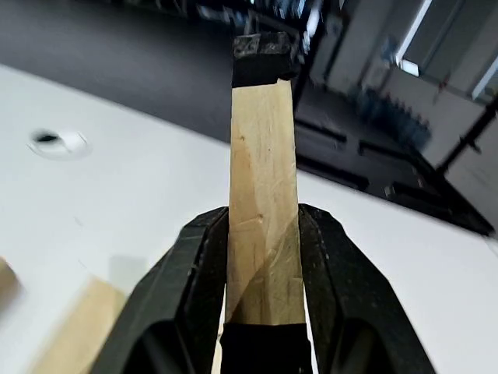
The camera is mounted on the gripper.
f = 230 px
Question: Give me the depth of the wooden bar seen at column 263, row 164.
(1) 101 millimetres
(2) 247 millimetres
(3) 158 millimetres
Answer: (1)

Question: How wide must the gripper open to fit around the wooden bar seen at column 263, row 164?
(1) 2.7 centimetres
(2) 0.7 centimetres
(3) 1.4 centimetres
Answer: (1)

